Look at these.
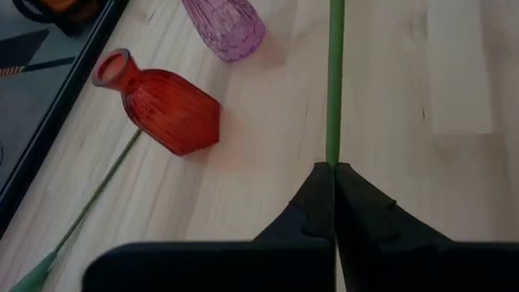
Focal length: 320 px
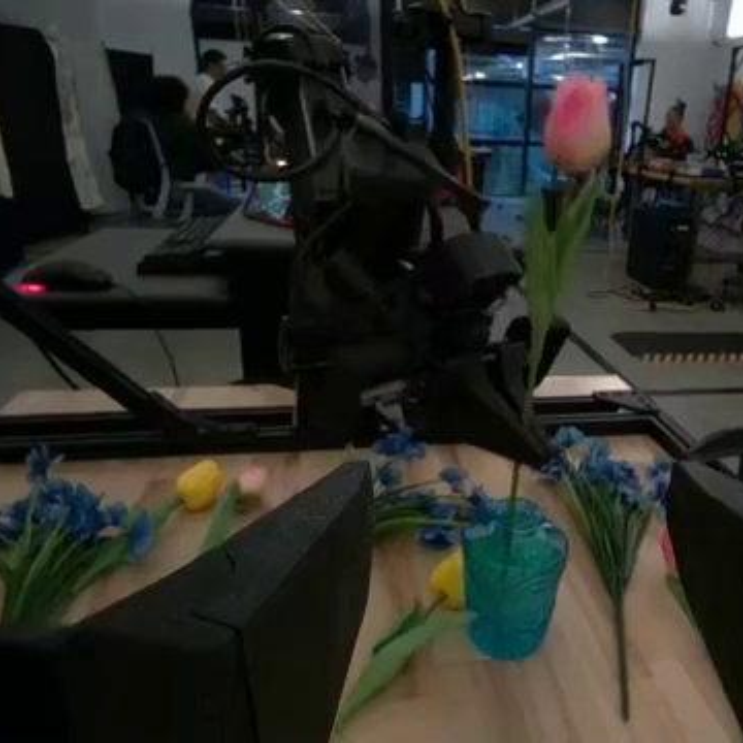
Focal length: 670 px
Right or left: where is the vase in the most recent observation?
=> right
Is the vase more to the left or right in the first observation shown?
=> left
